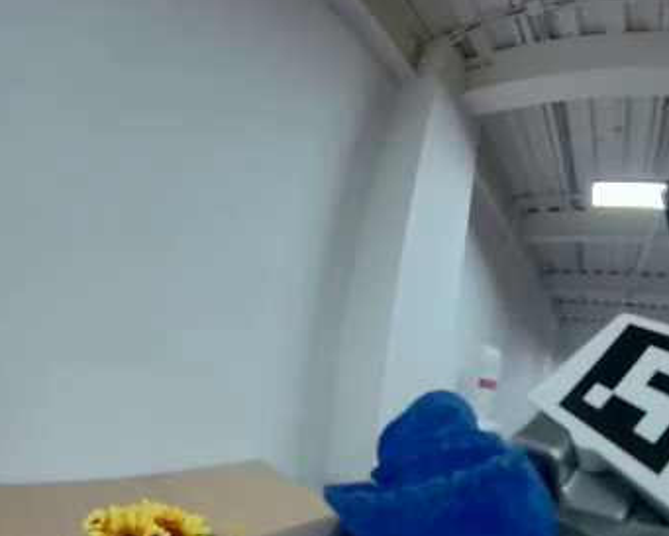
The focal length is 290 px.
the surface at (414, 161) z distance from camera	1.2 metres
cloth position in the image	(452, 519)
